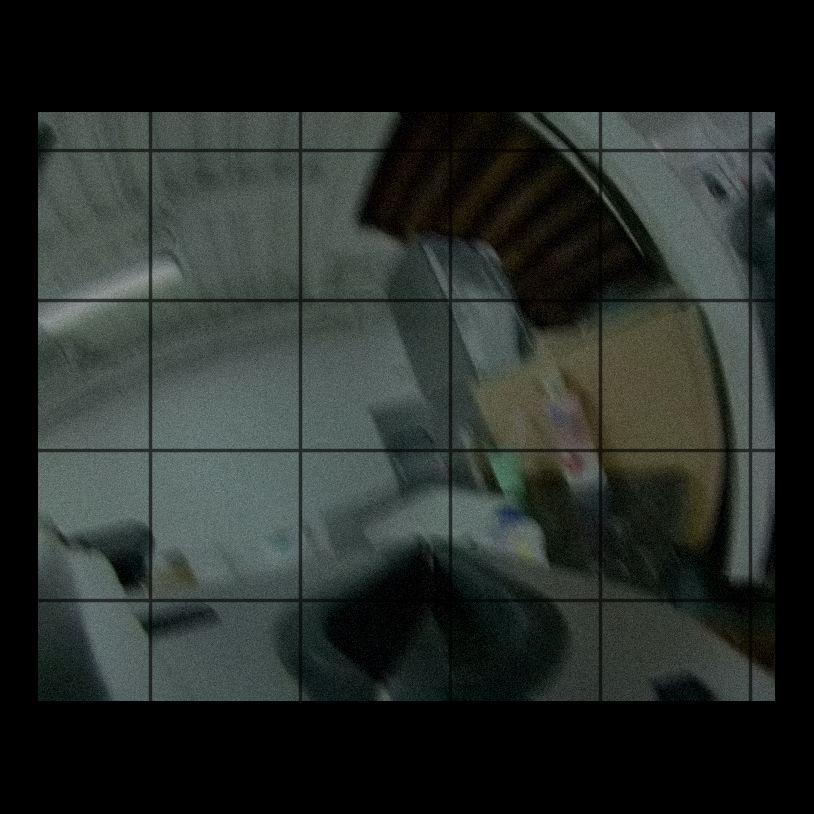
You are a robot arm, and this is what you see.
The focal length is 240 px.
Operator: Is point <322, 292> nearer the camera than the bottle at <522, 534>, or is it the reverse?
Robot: the bottle at <522, 534>
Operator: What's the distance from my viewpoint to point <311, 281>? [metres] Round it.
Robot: around 2.1 metres
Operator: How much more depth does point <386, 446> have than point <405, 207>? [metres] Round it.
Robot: around 1.0 metres
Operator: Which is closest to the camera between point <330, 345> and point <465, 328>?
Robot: point <465, 328>
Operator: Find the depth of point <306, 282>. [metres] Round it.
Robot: around 2.2 metres
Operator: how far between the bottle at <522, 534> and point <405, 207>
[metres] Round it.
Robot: around 2.2 metres
